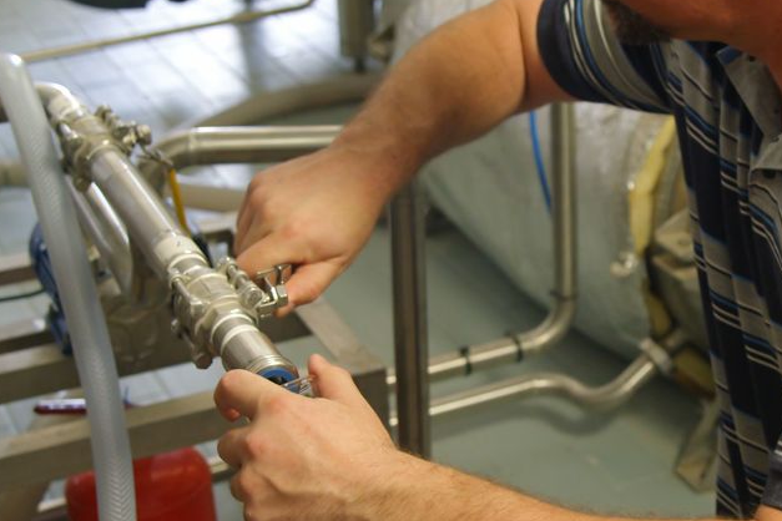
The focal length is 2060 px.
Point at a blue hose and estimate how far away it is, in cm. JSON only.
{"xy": [540, 160], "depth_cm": 247.6}
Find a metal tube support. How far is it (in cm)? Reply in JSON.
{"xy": [419, 384], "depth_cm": 195.4}
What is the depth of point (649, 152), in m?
2.321
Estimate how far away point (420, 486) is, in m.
1.333
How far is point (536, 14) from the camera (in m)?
1.719
